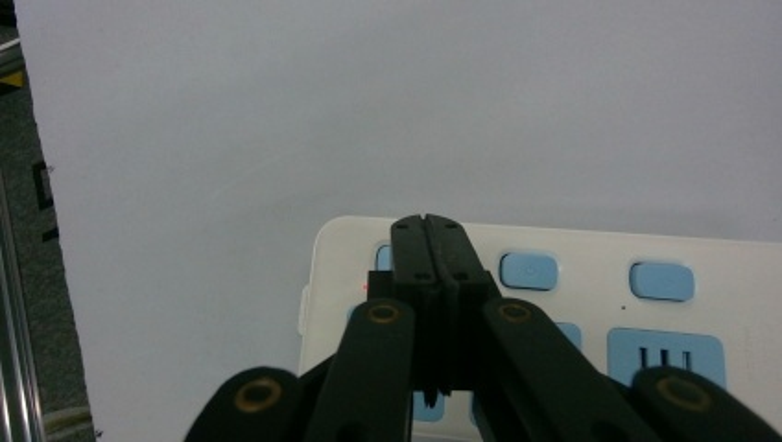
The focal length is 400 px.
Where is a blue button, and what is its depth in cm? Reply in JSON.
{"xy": [661, 280], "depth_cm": 12.6}
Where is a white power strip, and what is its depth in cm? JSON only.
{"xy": [701, 325], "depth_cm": 12.4}
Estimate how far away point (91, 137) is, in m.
0.196
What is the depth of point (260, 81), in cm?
19.3
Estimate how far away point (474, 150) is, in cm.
17.5
